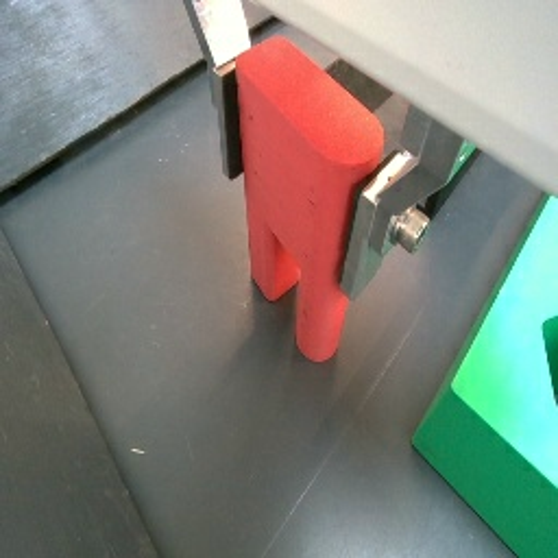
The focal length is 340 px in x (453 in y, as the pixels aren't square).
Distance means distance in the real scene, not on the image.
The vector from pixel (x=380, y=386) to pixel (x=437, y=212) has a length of 11 cm.
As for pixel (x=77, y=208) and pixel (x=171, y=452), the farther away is pixel (x=77, y=208).
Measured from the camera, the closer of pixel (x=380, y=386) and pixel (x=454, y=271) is pixel (x=380, y=386).
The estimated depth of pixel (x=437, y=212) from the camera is 23 cm.
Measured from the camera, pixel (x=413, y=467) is 16 cm away.
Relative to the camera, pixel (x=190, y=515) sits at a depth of 15 cm.
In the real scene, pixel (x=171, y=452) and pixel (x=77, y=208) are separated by 16 cm, point to point.
